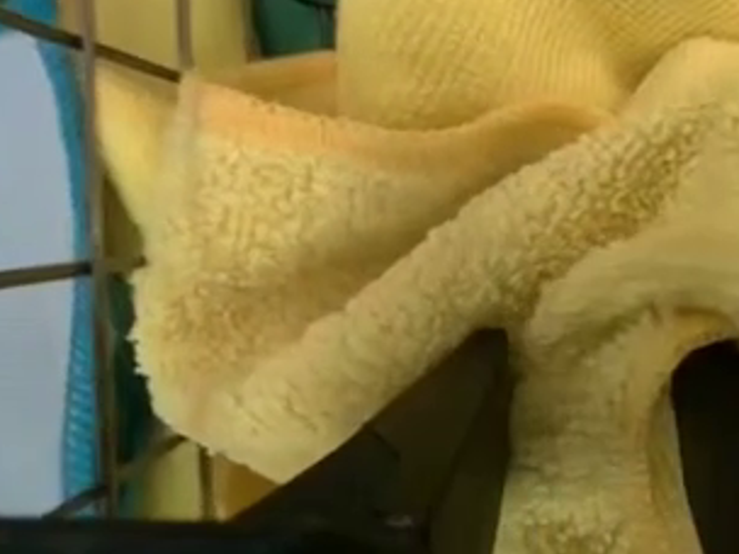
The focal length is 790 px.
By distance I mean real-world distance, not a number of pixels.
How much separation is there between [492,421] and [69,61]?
100 mm

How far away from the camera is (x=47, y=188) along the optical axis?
0.482 ft

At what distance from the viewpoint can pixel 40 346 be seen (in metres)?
0.147

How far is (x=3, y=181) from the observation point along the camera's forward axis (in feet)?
0.508

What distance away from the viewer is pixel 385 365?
105 millimetres

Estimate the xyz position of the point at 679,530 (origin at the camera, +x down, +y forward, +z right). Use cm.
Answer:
(3.3, 9.8, 4.0)

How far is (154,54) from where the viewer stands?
0.149m

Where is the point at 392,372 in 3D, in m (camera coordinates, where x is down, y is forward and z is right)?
(0.012, 0.105, 0.003)

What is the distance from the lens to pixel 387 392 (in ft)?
0.346

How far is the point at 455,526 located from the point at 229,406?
0.167 ft

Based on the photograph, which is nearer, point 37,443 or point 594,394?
point 594,394

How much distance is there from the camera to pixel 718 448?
0.082m

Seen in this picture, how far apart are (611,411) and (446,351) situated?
0.074 feet

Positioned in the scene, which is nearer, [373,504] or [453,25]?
[373,504]

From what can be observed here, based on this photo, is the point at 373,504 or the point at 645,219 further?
the point at 645,219

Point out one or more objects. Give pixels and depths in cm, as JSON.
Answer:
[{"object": "yellow towel", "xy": [591, 394], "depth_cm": 9.5}]

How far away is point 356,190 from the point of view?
0.376 ft
